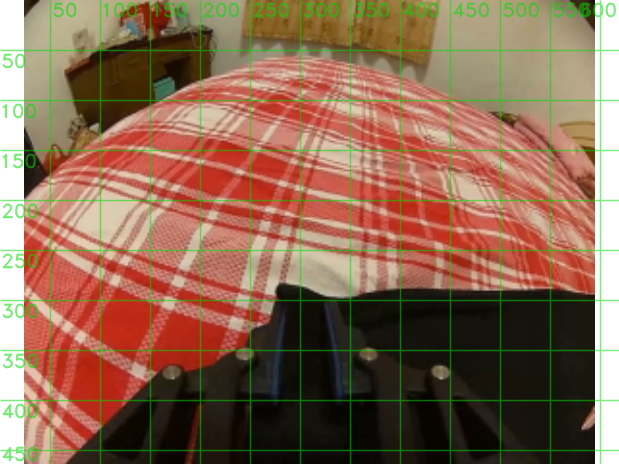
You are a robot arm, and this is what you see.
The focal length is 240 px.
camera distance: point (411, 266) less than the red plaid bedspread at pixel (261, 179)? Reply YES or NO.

YES.

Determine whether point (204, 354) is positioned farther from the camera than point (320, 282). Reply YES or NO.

NO.

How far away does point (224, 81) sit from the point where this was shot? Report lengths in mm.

358 mm.

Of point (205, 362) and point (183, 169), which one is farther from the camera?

Point (183, 169).

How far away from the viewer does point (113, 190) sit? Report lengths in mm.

141 mm.

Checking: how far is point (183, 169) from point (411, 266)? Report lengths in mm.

187 mm.

